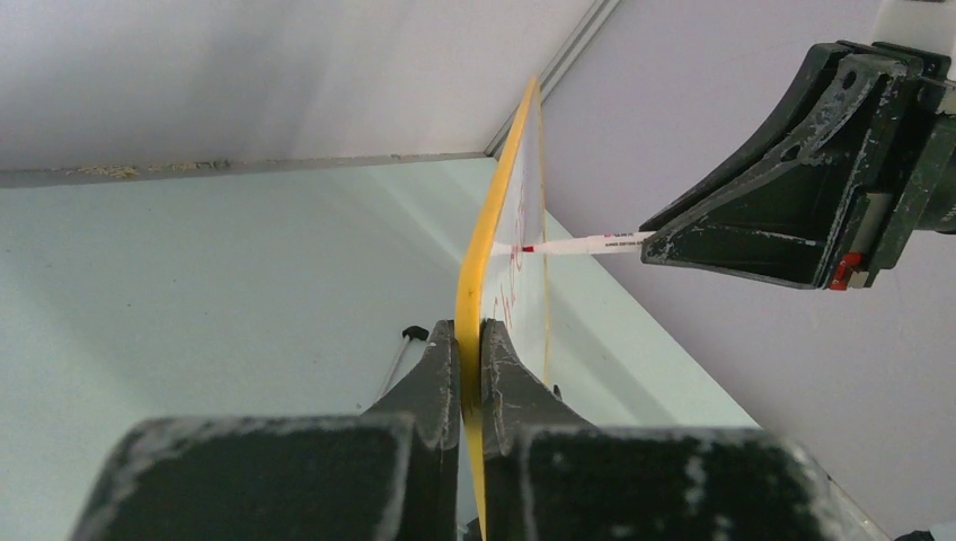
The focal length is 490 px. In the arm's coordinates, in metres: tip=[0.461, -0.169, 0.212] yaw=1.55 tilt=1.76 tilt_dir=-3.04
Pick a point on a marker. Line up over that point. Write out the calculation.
Marker: at (622, 242)
Going straight down, the gripper lands at: (476, 332)
Offset right in the image ≈ 0.085 m
Offset up in the image ≈ 0.106 m
Image right, in the arm's axes = (cos(yaw), sin(yaw)) = (cos(1.55), sin(1.55)) = (0.021, 1.000)
Image up, in the arm's axes = (-sin(yaw), cos(yaw)) = (-1.000, 0.021)
Move = offset right × image right + offset up × image up = 0.085 × (0.021, 1.000) + 0.106 × (-1.000, 0.021) = (-0.104, 0.087) m
Goal = tip + move = (0.461, -0.169) + (-0.104, 0.087) = (0.357, -0.082) m
Length of the move = √((-0.104)² + 0.087²) = 0.136 m
Lined up already (within 0.02 m)? 0.136 ≥ 0.02, so no
